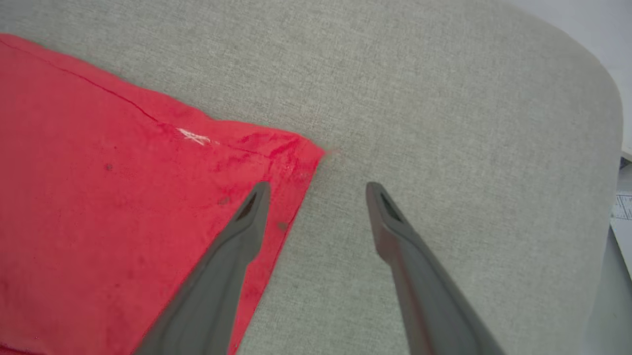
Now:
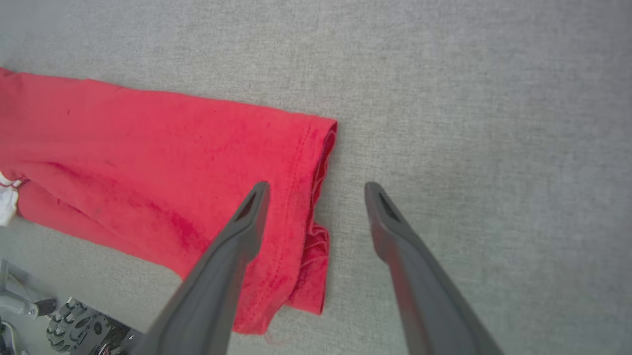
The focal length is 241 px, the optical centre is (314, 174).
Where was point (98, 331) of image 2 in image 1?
out of view
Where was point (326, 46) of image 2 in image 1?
hidden
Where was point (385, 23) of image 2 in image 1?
[306, 250]
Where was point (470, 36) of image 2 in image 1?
[370, 283]
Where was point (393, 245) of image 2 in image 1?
on the gripper
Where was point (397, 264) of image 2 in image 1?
on the gripper
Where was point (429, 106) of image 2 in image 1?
[322, 337]
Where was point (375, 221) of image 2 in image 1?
on the gripper
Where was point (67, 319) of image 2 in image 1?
out of view
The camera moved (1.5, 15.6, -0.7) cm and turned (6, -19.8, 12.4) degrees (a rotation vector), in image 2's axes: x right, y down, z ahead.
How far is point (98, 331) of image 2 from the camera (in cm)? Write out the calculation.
In image 1: out of view, so can't triangulate
Depth: about 45.2 cm
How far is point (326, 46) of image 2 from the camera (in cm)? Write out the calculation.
In image 1: hidden, so can't triangulate
Depth: about 15.8 cm
